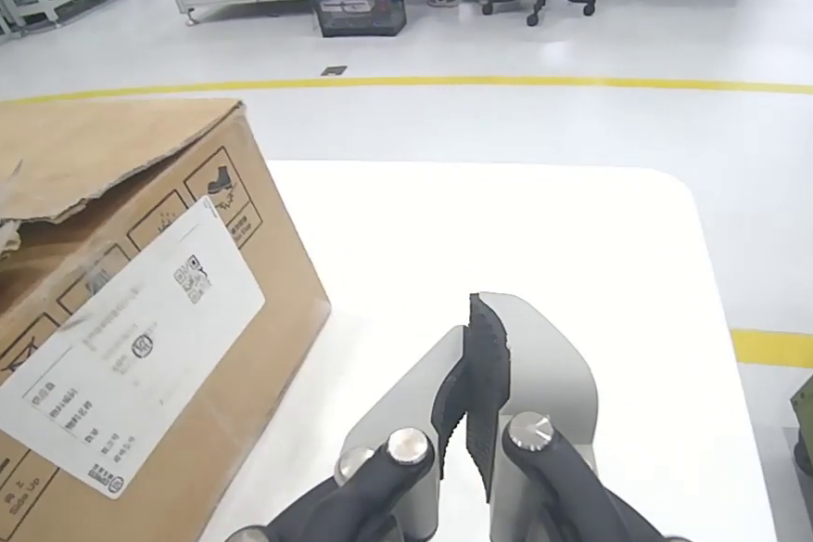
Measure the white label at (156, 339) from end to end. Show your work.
Real span: about 12.3 cm
Edge pixels: (44, 456), (240, 253)
Span in the image = sqrt((240 - 44)^2 + (456 - 253)^2) = 282 px
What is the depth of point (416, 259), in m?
0.381
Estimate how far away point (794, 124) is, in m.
1.647
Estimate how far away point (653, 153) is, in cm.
156.3
